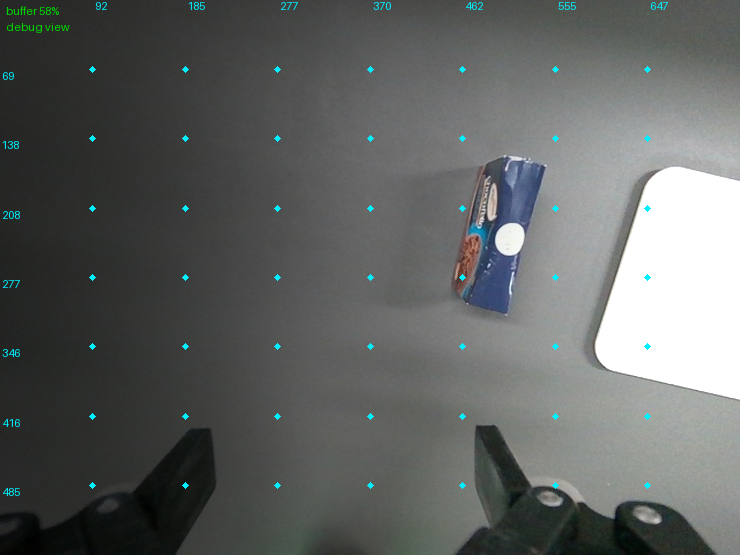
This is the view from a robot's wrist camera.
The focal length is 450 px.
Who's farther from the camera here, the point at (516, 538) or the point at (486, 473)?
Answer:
point at (486, 473)
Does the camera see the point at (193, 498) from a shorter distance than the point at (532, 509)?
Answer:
No
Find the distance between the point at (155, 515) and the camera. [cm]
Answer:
11.0
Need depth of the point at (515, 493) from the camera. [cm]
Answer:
11.1
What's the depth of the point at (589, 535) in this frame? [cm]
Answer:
9.8
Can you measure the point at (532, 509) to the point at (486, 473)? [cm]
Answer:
3.2
